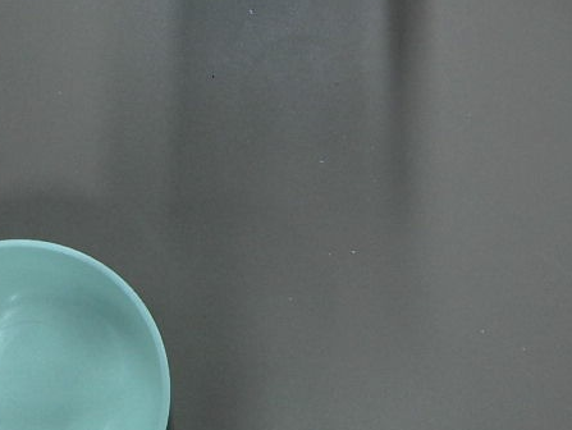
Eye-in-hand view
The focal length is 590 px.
Measured from the camera, pixel <454, 154> is 33 centimetres away.
Looking through the camera, pixel <214, 300> is about 32 centimetres away.
The range from the camera to pixel <188, 149> is 33 centimetres.
Pixel <45, 109> lies at a distance from pixel <552, 312> of about 30 centimetres.
The estimated depth of pixel <552, 312> from the camera is 33 centimetres.
Pixel <45, 109> lies at roughly 32 centimetres from the camera.
Pixel <454, 154> lies at a distance from pixel <264, 428> of about 18 centimetres.
